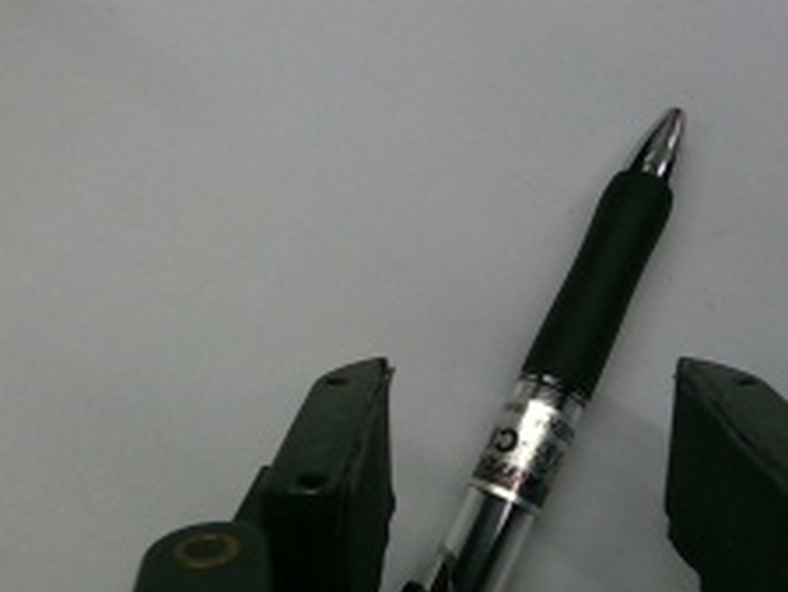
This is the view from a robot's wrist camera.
Prompt: Sliding the camera sideways to centre the black rubber grip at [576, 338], which way should it move, right or left?
Options: left | right
Response: right

Prompt: Does moving the black rubber grip to the image centre require increasing its x-coordinate?
Options: no | yes
Response: no

